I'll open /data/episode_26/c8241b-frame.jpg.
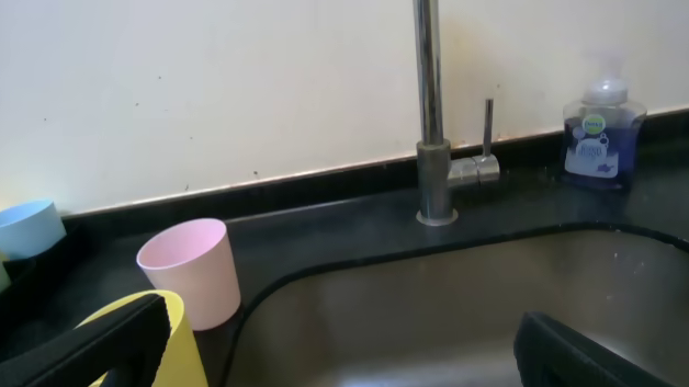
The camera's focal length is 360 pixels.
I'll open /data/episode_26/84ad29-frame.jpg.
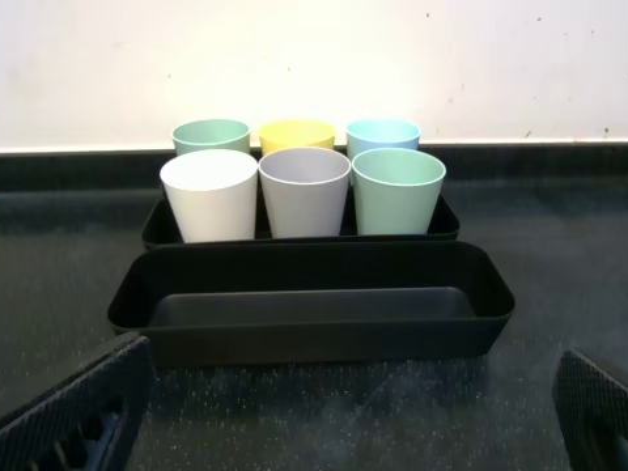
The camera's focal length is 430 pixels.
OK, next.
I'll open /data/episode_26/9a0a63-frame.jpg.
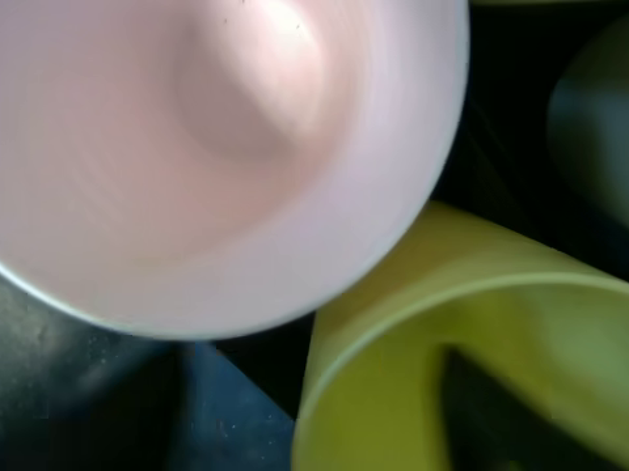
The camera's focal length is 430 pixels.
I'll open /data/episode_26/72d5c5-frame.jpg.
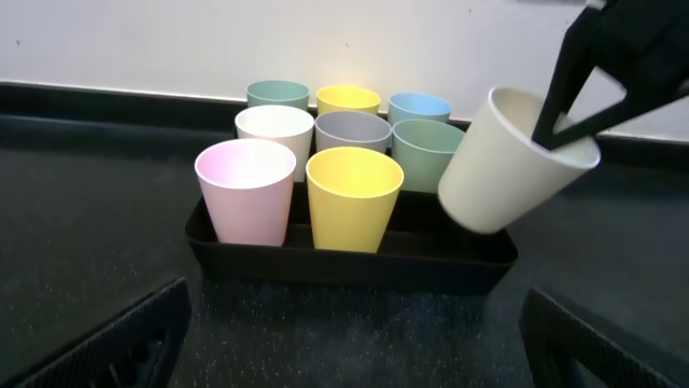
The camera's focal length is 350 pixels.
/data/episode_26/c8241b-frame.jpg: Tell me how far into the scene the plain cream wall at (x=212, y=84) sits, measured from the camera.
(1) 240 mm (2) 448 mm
2
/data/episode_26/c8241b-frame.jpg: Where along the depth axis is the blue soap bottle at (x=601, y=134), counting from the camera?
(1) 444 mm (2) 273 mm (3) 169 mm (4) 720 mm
1
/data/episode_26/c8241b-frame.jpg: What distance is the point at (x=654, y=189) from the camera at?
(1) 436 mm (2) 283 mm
1
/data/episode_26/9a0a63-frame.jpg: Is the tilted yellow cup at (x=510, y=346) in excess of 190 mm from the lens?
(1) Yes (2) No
2
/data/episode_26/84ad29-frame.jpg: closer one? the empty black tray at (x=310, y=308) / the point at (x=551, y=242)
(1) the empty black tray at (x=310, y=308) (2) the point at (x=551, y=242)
1
